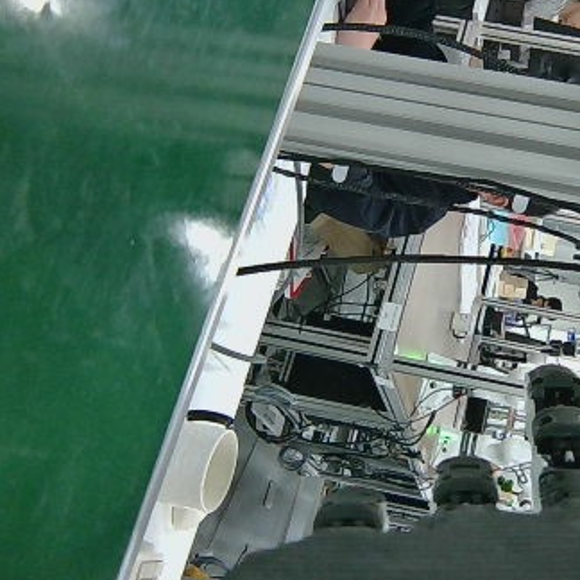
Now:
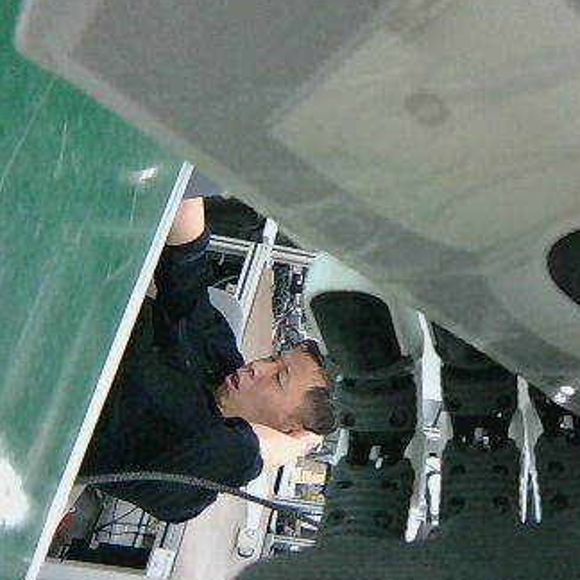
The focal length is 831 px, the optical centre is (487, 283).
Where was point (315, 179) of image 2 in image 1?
out of view
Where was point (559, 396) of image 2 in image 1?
out of view
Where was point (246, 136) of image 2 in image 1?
out of view
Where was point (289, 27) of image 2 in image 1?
out of view
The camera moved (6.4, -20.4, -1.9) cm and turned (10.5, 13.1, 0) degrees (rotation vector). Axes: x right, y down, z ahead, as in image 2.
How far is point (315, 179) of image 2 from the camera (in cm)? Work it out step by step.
Match in image 1: out of view, so can't triangulate
Depth ≈ 12.5 cm
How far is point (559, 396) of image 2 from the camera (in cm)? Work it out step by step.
Match in image 1: out of view, so can't triangulate
Depth ≈ 15.9 cm
